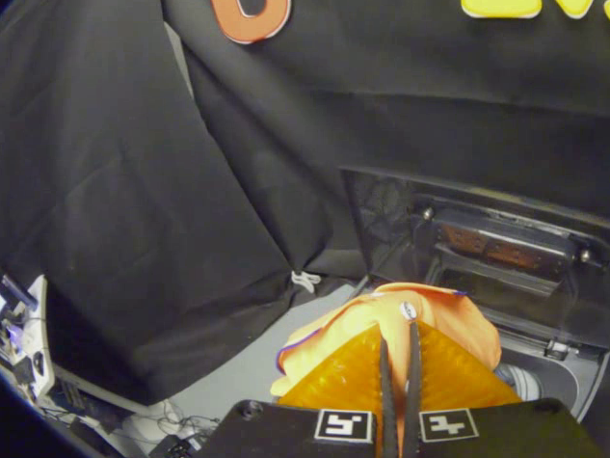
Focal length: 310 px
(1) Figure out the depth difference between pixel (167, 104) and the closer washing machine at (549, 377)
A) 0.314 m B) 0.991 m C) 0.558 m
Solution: C) 0.558 m
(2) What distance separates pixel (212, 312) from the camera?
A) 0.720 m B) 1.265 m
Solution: B) 1.265 m
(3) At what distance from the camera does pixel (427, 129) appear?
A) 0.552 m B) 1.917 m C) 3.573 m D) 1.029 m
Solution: A) 0.552 m
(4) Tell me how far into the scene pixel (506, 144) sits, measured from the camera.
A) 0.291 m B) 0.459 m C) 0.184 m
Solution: B) 0.459 m
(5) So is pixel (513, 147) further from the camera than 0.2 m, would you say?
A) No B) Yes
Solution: B) Yes
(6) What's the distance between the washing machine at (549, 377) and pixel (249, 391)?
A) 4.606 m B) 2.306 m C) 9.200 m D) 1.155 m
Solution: D) 1.155 m
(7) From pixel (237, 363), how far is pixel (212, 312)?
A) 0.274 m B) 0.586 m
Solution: A) 0.274 m
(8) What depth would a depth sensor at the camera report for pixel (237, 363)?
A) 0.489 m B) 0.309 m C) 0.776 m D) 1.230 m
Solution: D) 1.230 m
